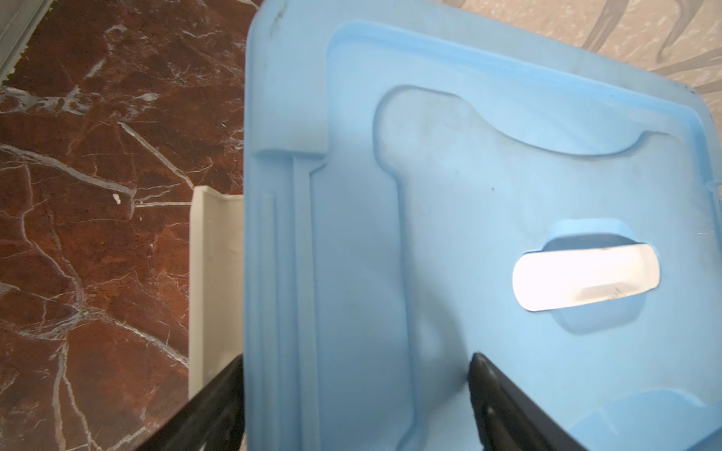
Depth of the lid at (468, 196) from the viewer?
around 4.2 inches
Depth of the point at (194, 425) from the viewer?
around 2.5 inches
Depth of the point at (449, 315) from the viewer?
around 3.8 inches
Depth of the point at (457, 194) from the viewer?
around 4.1 inches
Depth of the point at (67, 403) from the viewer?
around 7.4 inches
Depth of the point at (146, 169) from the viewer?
around 8.8 inches
